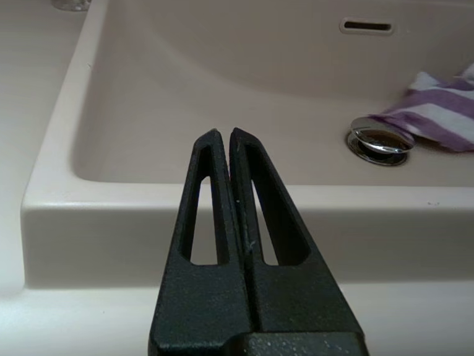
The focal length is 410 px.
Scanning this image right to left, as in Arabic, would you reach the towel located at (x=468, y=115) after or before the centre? Before.
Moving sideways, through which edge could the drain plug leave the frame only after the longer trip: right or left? Left.
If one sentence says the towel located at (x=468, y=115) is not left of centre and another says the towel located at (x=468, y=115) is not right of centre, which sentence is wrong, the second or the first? The second.
